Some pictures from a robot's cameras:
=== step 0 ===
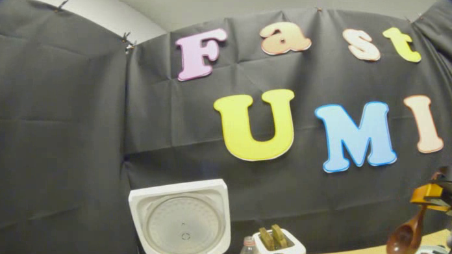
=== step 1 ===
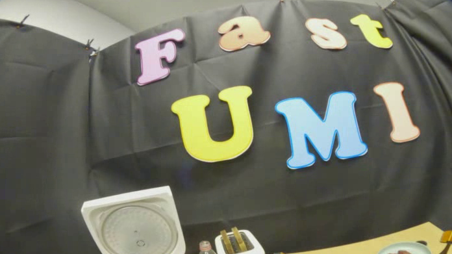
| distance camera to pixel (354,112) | 77.1 centimetres. |
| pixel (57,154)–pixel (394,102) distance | 158.9 centimetres. |
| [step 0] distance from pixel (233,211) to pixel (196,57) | 92.2 centimetres. |
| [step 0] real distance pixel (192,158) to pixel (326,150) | 61.0 centimetres. |
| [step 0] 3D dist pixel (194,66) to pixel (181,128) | 39.4 centimetres. |
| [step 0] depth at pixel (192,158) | 96.0 centimetres. |
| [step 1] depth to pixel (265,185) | 80.2 centimetres. |
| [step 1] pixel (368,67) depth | 78.4 centimetres. |
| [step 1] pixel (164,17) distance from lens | 242.2 centimetres. |
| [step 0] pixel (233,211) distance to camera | 83.9 centimetres. |
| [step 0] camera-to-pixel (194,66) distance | 108.2 centimetres. |
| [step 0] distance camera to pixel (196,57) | 109.3 centimetres. |
